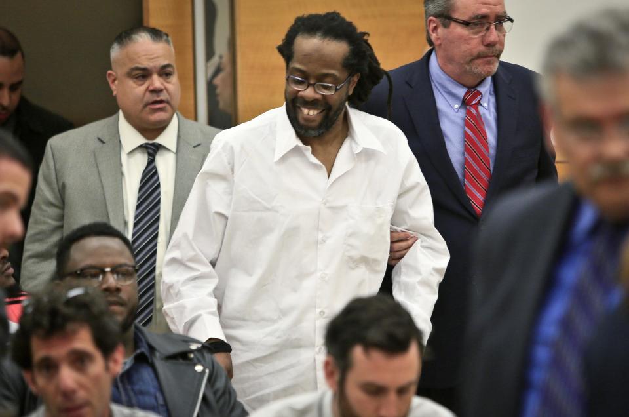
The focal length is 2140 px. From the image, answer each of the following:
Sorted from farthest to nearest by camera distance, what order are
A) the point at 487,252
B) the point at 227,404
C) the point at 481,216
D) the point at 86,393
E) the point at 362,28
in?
the point at 362,28 > the point at 481,216 > the point at 227,404 > the point at 86,393 > the point at 487,252

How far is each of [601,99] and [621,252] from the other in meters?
0.22

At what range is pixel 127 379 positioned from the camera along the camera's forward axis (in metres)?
5.38

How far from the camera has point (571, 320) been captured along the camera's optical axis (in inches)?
112

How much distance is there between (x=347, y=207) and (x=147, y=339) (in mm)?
773

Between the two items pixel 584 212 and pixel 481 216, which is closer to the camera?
pixel 584 212

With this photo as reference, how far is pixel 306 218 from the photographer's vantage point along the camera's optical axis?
19.5 ft

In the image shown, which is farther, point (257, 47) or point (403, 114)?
point (257, 47)

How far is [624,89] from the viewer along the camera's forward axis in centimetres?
263

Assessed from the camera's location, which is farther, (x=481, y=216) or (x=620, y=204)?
(x=481, y=216)

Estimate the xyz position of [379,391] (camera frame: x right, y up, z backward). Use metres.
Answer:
(0.14, -0.39, -4.60)

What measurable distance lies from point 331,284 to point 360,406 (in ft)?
4.44

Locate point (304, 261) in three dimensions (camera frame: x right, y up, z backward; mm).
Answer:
(-26, -146, -5918)

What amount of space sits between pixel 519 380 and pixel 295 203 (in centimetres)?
308

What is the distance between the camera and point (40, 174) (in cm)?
696

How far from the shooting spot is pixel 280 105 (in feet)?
31.1

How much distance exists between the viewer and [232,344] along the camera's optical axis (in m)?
6.00

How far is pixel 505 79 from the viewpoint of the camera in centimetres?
715

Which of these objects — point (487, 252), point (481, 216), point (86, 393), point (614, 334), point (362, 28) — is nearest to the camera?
point (614, 334)

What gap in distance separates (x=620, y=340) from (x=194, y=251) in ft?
11.0

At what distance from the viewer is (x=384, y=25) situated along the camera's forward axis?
937 cm

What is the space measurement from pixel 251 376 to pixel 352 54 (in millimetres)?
966

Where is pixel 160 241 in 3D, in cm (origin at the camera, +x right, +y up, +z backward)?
(-48, -10, -666)
